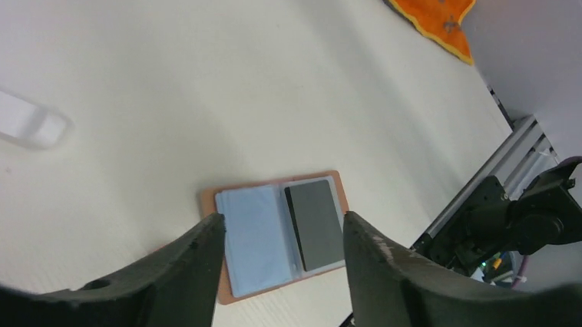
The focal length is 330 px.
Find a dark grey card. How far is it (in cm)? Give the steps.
Location: (309, 198)
Endpoints: (307, 184), (327, 264)
Apparent span = √((327 - 307)² + (264 - 184)²) = 82 px
Physical span ≈ 8.4 cm
Depth = focal length · physical span / apparent span = 330 · 8.4 / 82 = 33.8 cm
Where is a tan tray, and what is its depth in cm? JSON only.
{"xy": [208, 203], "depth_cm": 30.3}
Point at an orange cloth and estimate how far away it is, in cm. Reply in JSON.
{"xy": [436, 11], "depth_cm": 51.9}
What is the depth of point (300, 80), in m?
0.388
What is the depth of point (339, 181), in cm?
37.3
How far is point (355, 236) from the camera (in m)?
0.122
